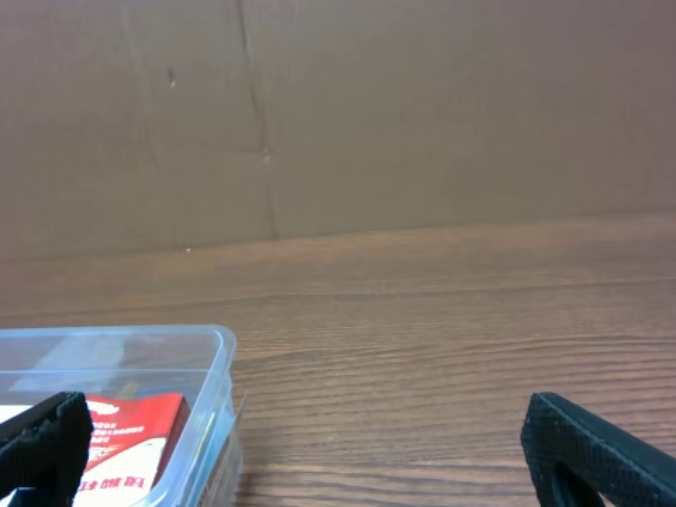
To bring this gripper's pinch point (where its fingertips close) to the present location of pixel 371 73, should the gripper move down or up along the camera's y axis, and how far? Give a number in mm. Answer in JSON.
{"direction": "up", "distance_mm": 247}

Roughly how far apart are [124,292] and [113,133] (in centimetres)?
21.4

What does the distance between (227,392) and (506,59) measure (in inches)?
19.14

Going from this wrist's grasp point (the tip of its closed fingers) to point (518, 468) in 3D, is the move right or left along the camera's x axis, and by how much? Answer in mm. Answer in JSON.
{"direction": "right", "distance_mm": 118}

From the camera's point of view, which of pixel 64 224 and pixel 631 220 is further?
pixel 64 224

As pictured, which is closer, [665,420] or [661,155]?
[665,420]

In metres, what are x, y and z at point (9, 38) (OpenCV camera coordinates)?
(-0.407, -0.266, 0.527)

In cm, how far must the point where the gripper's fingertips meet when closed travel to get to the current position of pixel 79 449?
4.5

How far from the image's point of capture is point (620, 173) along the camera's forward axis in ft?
1.946

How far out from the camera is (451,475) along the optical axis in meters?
0.287

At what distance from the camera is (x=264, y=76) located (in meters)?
0.548

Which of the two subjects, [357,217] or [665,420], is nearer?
[665,420]

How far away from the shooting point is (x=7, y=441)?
2.65 inches

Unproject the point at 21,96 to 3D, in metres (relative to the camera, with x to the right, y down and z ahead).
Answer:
(-0.412, -0.205, 0.558)

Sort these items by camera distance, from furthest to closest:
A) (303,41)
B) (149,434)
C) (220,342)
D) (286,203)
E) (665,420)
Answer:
(286,203), (303,41), (665,420), (220,342), (149,434)

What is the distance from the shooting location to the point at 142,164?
0.598 metres

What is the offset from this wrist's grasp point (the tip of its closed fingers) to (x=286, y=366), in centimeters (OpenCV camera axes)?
(-3.7, 6.3, 29.7)

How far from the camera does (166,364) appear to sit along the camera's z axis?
0.306 metres

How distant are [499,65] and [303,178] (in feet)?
0.877

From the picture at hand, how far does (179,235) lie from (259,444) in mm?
405

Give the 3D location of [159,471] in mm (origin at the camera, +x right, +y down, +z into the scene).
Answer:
(-92, 112, 227)

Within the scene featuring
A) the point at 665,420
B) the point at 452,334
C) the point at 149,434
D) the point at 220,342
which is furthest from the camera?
the point at 452,334

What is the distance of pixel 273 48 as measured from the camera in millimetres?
534

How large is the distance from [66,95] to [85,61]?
53 millimetres

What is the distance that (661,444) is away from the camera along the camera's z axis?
29.7cm

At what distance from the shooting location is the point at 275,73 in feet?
1.795

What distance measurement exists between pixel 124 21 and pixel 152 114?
110 mm
